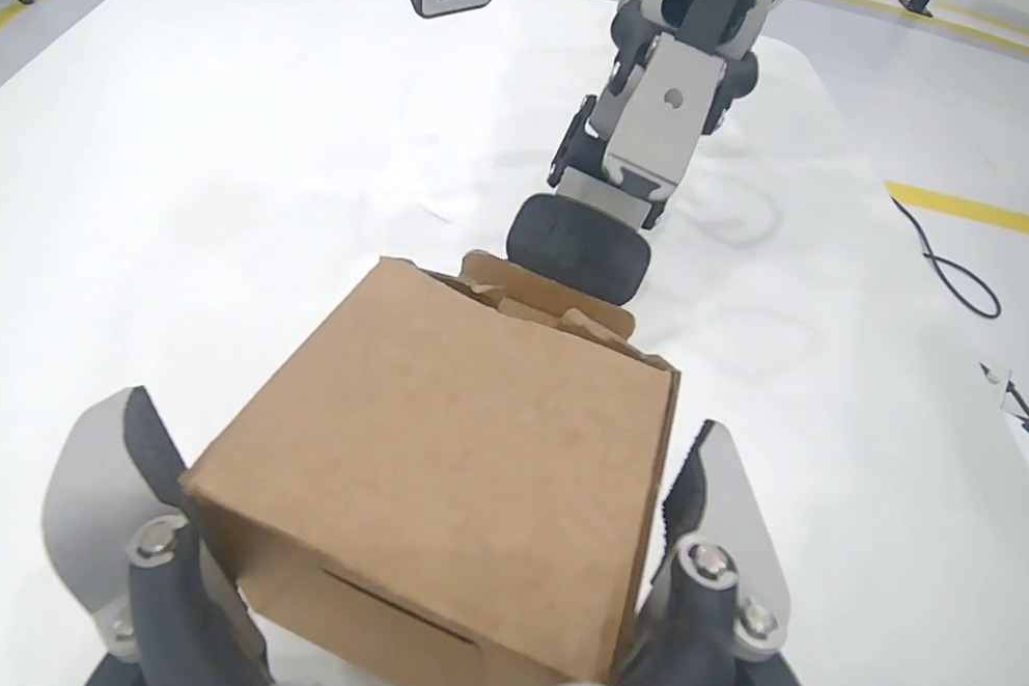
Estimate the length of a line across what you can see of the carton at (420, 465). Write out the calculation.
True span ~ 8.4 cm
Endpoints: (264, 385), (640, 579)
Apparent span = sqrt((640 - 264)**2 + (579 - 385)**2) = 423 px
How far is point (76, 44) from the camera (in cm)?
32.6
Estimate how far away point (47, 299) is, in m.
0.213
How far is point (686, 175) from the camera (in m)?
0.302
